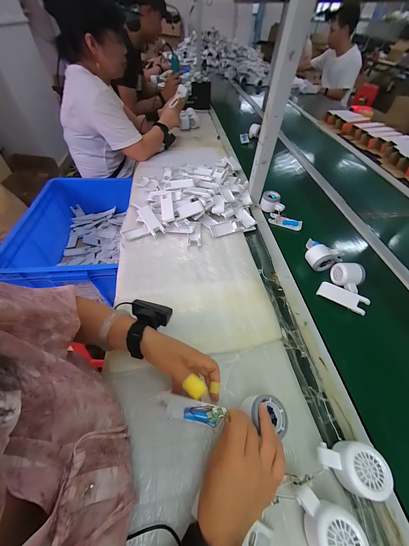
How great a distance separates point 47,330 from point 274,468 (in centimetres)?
32.5

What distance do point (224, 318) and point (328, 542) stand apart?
316 mm

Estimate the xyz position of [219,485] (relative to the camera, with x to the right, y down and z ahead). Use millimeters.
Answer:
(17, 235, 228)

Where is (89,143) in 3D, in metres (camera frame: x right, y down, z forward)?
(-0.480, -0.538, 0.856)

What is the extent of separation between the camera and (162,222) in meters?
0.60

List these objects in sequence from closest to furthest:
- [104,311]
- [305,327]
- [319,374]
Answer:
[104,311]
[319,374]
[305,327]

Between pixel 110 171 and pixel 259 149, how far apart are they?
2.285ft

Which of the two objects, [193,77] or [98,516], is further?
[193,77]

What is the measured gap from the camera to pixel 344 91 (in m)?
1.98

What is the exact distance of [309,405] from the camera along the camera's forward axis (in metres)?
0.36

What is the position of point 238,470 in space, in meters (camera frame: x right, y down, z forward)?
(0.038, 0.221, 0.231)

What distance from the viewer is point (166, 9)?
44.28 inches

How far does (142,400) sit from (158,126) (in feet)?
3.29

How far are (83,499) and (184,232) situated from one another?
53.7 cm

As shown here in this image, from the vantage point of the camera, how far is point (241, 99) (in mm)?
2055

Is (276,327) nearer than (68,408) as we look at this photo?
No

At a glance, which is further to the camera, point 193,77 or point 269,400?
point 193,77

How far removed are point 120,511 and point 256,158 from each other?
78.8 centimetres

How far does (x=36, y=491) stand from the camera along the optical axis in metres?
0.17

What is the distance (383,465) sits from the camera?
27.7 centimetres

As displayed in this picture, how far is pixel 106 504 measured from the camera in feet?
0.78

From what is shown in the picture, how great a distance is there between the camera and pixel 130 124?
2.642ft

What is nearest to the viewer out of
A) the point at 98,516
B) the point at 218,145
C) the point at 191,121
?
the point at 98,516
